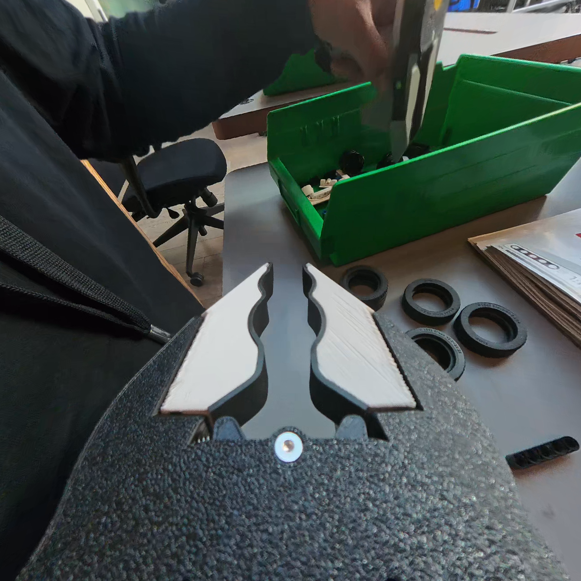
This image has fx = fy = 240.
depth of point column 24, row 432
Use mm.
115
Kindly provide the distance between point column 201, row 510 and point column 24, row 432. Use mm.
135
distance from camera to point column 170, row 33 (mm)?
250
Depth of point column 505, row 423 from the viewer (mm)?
157
